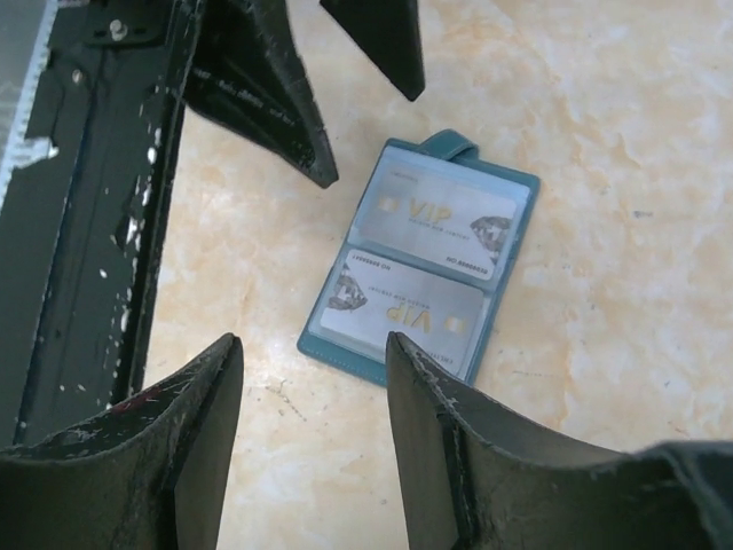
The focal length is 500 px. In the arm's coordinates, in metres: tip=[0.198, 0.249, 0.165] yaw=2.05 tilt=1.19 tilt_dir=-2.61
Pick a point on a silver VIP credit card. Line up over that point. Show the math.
Silver VIP credit card: pixel (385, 298)
Where the gripper would land: (349, 393)
Error right in the image ≈ 0.023 m
Error up in the image ≈ 0.055 m
Image right, in the arm's axes = (cos(yaw), sin(yaw)) = (cos(2.05), sin(2.05)) = (-0.461, 0.887)
Image up, in the arm's axes = (-sin(yaw), cos(yaw)) = (-0.887, -0.461)
Move = error right · image right + error up · image up = 0.023 · (-0.461, 0.887) + 0.055 · (-0.887, -0.461) = (-0.059, -0.005) m
Target = tip + move = (0.198, 0.249) + (-0.059, -0.005) = (0.139, 0.244) m
Distance to move = √((-0.059)² + (-0.005)²) = 0.059 m
Lined up before the move (within 0.02 m)? 0.059 ≥ 0.02, so no
